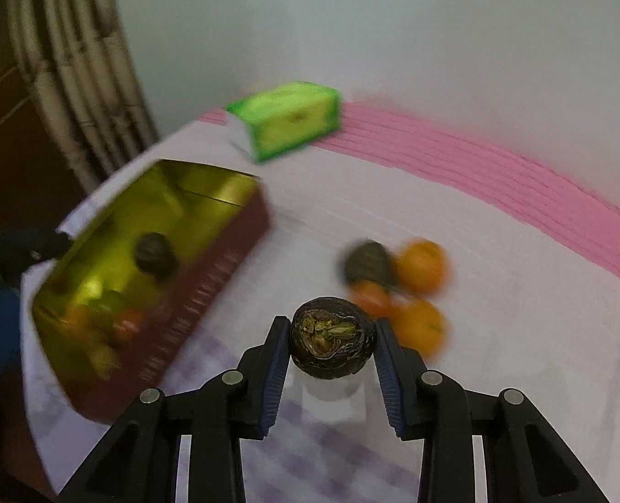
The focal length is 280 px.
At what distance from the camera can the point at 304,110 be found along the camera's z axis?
312mm

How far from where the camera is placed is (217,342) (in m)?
0.190

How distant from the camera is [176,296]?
169 millimetres

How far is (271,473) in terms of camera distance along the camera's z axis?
0.127 metres

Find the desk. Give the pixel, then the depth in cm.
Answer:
(489, 235), 21.8 cm

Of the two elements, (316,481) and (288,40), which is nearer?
(316,481)

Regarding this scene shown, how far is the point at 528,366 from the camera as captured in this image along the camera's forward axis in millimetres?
140

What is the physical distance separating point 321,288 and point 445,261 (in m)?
0.093

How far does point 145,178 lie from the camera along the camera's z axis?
11.17 inches

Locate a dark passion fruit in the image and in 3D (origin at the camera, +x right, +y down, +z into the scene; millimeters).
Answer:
(333, 336), at (9, 32, 104)

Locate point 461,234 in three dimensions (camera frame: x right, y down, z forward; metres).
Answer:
(0.134, -0.015, 0.223)

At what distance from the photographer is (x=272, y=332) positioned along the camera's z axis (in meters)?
0.106

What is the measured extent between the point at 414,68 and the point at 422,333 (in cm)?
36.2

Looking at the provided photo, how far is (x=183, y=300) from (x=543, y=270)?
0.954 ft

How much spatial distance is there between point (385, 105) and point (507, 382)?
1.339ft

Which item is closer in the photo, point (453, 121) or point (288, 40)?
point (453, 121)

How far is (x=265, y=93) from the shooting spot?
0.338 m

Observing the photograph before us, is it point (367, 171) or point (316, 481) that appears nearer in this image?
point (316, 481)

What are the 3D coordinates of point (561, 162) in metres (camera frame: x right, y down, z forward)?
(0.337, -0.122, 0.250)
